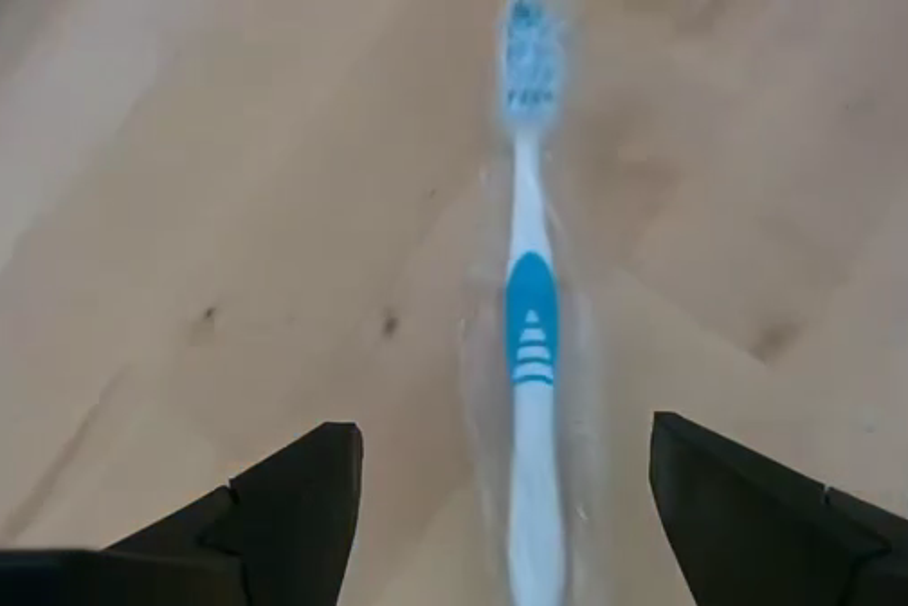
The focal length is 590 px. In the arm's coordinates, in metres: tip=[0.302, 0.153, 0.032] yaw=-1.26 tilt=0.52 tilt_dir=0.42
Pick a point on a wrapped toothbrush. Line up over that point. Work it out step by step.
Wrapped toothbrush: pixel (526, 361)
Going straight down, the gripper lands at: (500, 431)
Error right in the picture ≈ 0.006 m
Error up in the picture ≈ 0.017 m
Picture right, in the arm's axes = (cos(yaw), sin(yaw)) = (cos(-1.26), sin(-1.26)) = (0.306, -0.952)
Picture up, in the arm's axes = (-sin(yaw), cos(yaw)) = (0.952, 0.306)
Move = error right × picture right + error up × picture up = 0.006 × (0.306, -0.952) + 0.017 × (0.952, 0.306) = (0.018, -0.001) m
Target = tip + move = (0.302, 0.153) + (0.018, -0.001) = (0.320, 0.152) m
Length of the move = √(0.018² + (-0.001)²) = 0.018 m
Lined up before the move (within 0.02 m)? 0.018 < 0.02, so yes
